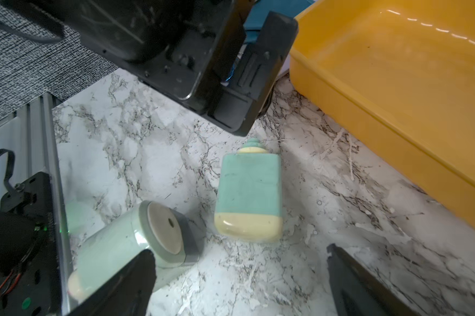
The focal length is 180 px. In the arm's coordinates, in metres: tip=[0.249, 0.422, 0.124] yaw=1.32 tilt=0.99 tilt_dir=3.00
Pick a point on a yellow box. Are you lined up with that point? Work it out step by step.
Yellow box: pixel (395, 71)
Going straight down, the gripper lands at: (259, 265)
Error right in the image: about 0.214 m
Error up in the image: about 0.236 m
Image right, in the arm's axes = (cos(yaw), sin(yaw)) = (cos(1.32), sin(1.32)) = (0.248, 0.969)
Image up, in the arm's axes = (-sin(yaw), cos(yaw)) = (-0.969, 0.248)
Move = error right * image right + error up * image up = 0.214 * (0.248, 0.969) + 0.236 * (-0.969, 0.248) = (-0.176, 0.266) m
Goal = tip + move = (0.249, 0.422) + (-0.176, 0.266) = (0.073, 0.688) m
Length of the move = sqrt((-0.176)^2 + 0.266^2) = 0.319 m
Lined up (within 0.02 m)? 0.319 >= 0.02, so no
